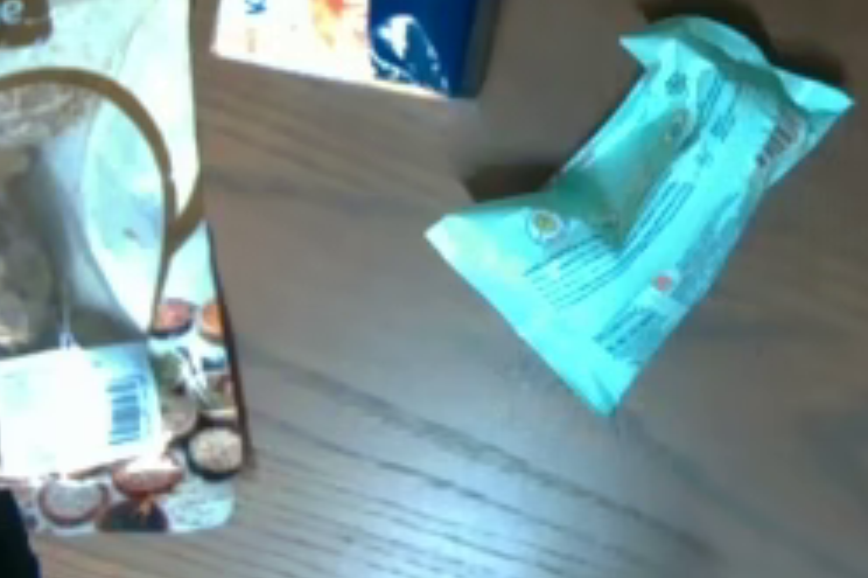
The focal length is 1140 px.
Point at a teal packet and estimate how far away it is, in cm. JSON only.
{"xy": [596, 257], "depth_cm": 34.0}
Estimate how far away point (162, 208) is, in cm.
38.9
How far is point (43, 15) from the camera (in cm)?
36.5
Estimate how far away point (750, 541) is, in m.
0.383
